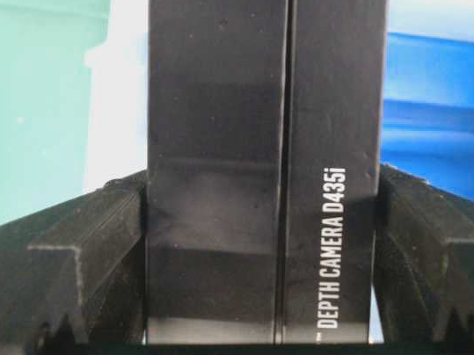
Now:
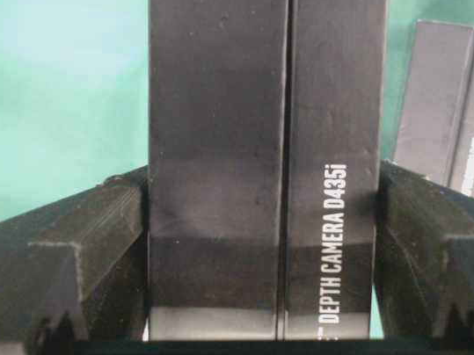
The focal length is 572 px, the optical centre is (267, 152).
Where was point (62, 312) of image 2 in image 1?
on the gripper
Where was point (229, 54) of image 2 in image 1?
moved
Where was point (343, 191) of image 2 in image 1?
moved
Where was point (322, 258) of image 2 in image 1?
moved
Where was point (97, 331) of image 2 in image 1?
on the gripper
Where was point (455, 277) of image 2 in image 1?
on the gripper
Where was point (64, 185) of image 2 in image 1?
out of view
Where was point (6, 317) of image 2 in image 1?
on the gripper
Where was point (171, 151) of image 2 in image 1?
moved
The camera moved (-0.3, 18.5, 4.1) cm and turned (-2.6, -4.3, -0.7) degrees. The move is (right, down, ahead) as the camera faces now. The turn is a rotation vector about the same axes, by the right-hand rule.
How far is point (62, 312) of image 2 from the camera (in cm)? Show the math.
In image 1: it moves with the camera, so can't triangulate
Depth ≈ 8.7 cm
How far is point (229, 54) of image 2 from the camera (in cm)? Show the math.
In image 1: it moved, so can't triangulate
Depth ≈ 11.6 cm
